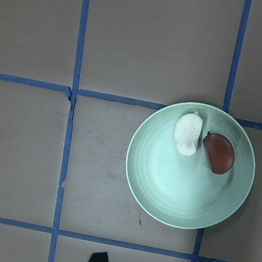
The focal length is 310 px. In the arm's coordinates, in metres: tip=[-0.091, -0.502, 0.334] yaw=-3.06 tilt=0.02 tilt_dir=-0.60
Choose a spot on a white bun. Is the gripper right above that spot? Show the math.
White bun: at (188, 134)
Going straight down, the gripper lands at: (190, 163)
Error right in the picture: about -0.002 m
Error up in the picture: about 0.050 m
Picture right, in the arm's axes = (cos(yaw), sin(yaw)) = (cos(-3.06), sin(-3.06)) = (-0.997, -0.082)
Picture up, in the arm's axes = (-sin(yaw), cos(yaw)) = (0.082, -0.997)
Move = error right * picture right + error up * picture up = -0.002 * (-0.997, -0.082) + 0.050 * (0.082, -0.997) = (0.006, -0.050) m
New position = tip + move = (-0.091, -0.502) + (0.006, -0.050) = (-0.085, -0.552) m
Distance to move = sqrt(0.006^2 + (-0.050)^2) = 0.050 m
Lined up (within 0.02 m)? 0.050 >= 0.02, so no
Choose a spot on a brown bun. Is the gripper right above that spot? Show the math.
Brown bun: at (220, 154)
Going straight down, the gripper lands at: (190, 163)
Error right in the picture: about 0.045 m
Error up in the picture: about 0.019 m
Picture right, in the arm's axes = (cos(yaw), sin(yaw)) = (cos(-3.06), sin(-3.06)) = (-0.997, -0.082)
Picture up, in the arm's axes = (-sin(yaw), cos(yaw)) = (0.082, -0.997)
Move = error right * picture right + error up * picture up = 0.045 * (-0.997, -0.082) + 0.019 * (0.082, -0.997) = (-0.043, -0.023) m
New position = tip + move = (-0.091, -0.502) + (-0.043, -0.023) = (-0.134, -0.525) m
Distance to move = sqrt((-0.043)^2 + (-0.023)^2) = 0.049 m
Lined up (within 0.02 m)? 0.049 >= 0.02, so no
